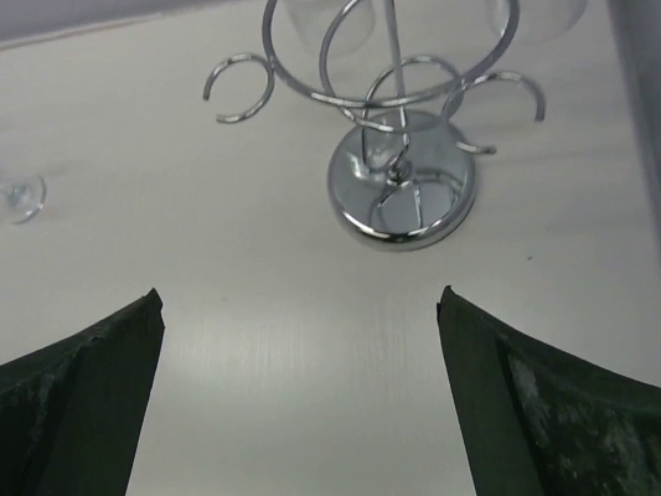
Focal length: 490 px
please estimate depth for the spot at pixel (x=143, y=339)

13.1 centimeters or so.

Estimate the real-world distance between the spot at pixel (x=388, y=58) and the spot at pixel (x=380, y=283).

I'd say 25.3 centimeters.

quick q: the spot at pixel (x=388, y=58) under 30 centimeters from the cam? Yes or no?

no

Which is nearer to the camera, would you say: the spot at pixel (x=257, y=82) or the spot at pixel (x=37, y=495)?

The spot at pixel (x=37, y=495) is nearer.

